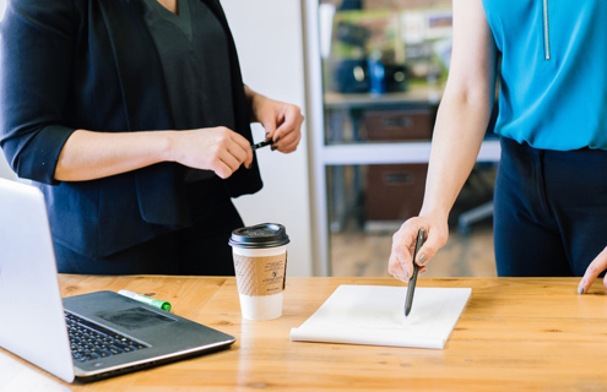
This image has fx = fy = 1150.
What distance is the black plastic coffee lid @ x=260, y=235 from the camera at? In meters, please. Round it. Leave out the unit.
1.68
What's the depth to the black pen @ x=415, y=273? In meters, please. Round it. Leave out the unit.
1.71
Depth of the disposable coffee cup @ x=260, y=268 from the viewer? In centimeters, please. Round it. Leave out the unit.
169
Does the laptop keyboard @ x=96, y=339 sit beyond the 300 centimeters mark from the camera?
nope
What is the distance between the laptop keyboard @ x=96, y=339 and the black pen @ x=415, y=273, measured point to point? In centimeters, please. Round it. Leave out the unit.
47
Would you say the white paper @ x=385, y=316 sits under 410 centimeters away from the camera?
yep
